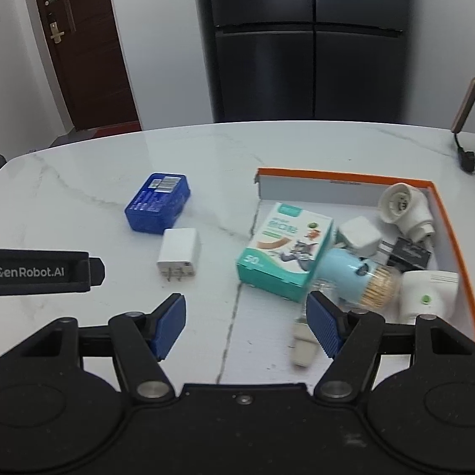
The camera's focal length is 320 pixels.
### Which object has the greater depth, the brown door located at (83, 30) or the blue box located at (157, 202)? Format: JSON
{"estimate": "brown door"}

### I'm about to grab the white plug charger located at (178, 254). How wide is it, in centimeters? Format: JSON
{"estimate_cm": 4.3}

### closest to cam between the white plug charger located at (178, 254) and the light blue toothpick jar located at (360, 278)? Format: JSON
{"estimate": "light blue toothpick jar"}

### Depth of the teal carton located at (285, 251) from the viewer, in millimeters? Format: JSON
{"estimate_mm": 307}

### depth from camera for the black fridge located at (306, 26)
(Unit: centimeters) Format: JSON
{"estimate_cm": 106.4}

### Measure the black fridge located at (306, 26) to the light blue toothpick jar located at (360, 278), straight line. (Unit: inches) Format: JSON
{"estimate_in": 46.2}

